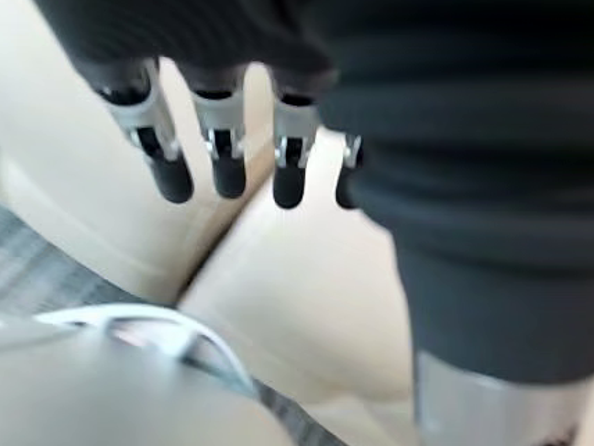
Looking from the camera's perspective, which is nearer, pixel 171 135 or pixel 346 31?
pixel 346 31

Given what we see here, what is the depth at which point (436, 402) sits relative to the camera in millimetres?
62

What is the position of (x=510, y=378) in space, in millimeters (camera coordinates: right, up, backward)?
(28, -21, -54)

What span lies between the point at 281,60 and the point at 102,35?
3.1 cm

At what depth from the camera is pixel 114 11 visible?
0.07 meters

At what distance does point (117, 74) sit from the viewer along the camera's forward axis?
9.9 cm

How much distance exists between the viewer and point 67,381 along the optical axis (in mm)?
130

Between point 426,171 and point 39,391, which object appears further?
point 39,391

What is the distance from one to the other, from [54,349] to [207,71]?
0.11 metres

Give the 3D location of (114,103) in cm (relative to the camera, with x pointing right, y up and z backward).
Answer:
(-4.9, 3.1, -11.5)

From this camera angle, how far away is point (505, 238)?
1.88 inches

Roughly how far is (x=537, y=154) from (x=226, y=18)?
47 millimetres

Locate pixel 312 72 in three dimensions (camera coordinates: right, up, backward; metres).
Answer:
(0.003, 0.032, -0.097)

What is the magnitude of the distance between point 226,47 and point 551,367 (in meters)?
0.07

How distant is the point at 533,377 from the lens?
54mm

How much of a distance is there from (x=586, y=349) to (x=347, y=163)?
5.04 inches

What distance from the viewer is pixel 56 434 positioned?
0.336ft

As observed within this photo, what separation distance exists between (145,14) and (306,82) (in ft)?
0.17

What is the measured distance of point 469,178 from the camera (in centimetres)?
5.0

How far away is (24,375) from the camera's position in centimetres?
12.2

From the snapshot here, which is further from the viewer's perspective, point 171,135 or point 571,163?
point 171,135
